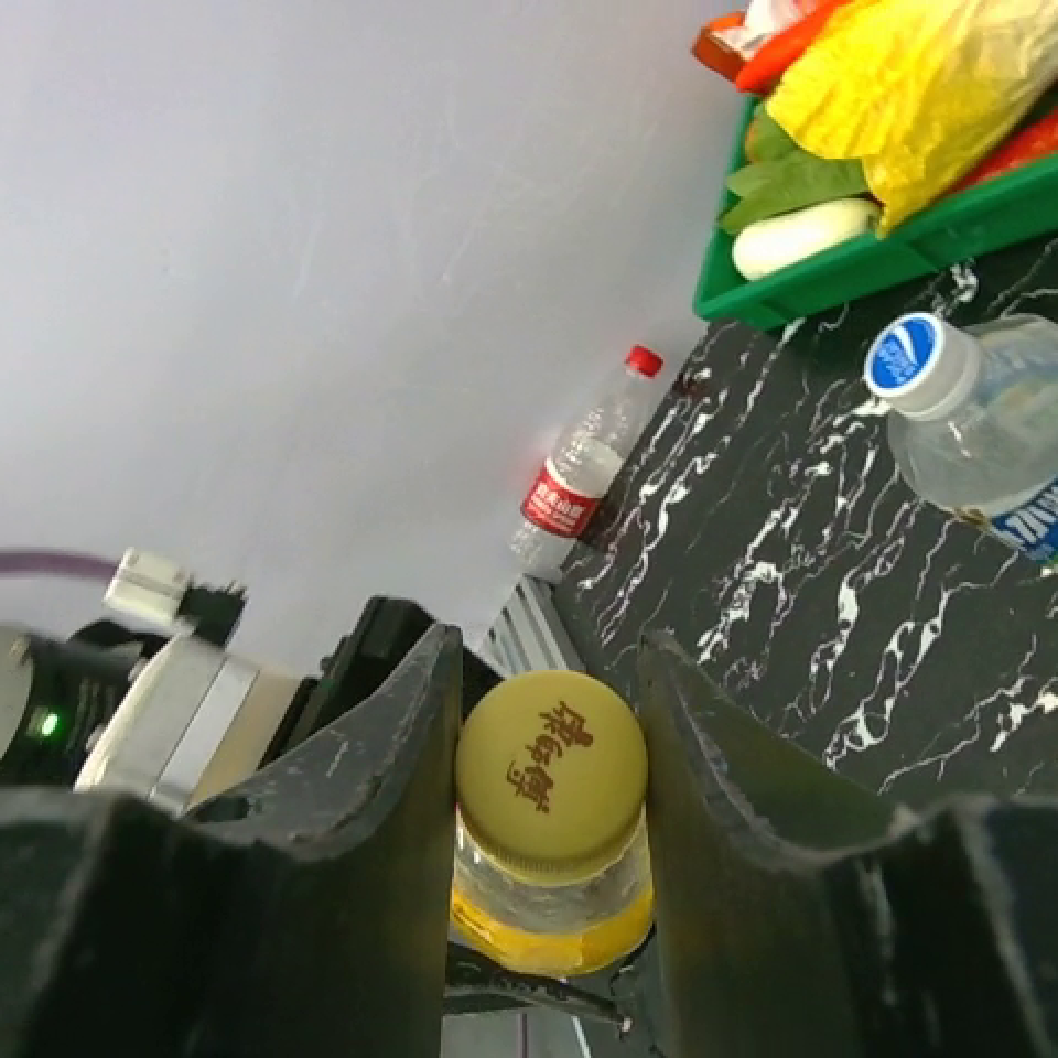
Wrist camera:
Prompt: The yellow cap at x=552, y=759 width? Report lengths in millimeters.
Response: 27

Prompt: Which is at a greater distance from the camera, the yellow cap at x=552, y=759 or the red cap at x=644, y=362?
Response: red cap

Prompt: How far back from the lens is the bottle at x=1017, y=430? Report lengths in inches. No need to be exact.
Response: 11

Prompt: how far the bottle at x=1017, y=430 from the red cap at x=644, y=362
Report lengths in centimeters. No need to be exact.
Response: 52

